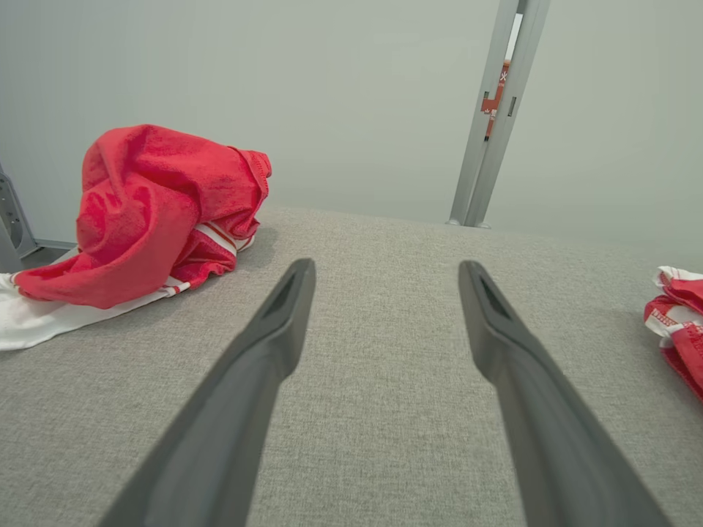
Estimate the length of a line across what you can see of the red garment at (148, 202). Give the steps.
Physical size ~ 13.2 cm
Endpoints: (123, 301), (168, 129)
Size in the image = sqrt((168 - 123)**2 + (301 - 129)**2) = 178 px
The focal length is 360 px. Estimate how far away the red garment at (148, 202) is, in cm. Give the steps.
Depth = focal length * physical size / size in the image = 360 * 13.2 / 178 = 26.7 cm
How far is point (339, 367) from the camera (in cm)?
23.7
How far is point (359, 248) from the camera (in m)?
0.369
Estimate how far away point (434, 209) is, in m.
0.763
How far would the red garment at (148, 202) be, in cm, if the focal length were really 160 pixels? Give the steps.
Depth = focal length * physical size / size in the image = 160 * 13.2 / 178 = 11.9 cm
